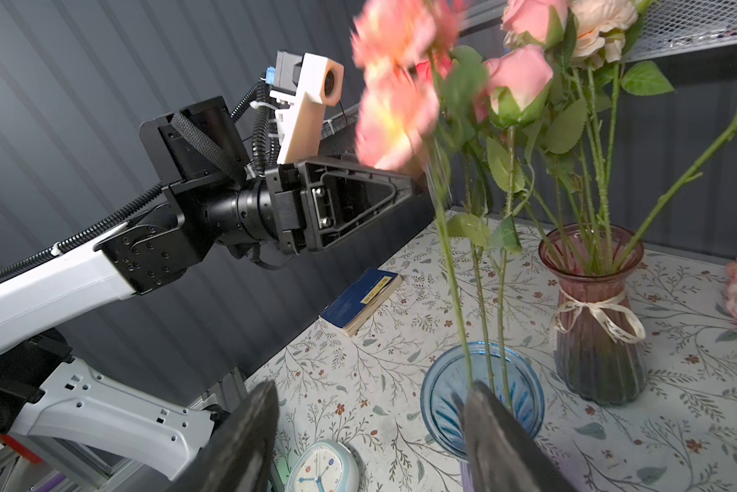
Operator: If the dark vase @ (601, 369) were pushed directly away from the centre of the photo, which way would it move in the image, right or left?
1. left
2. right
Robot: 2
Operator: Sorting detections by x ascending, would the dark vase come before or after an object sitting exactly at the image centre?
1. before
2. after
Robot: 2
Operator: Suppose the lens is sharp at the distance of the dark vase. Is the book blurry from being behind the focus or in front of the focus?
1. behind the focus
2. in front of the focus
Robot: 1
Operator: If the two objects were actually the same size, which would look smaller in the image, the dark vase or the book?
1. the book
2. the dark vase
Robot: 1
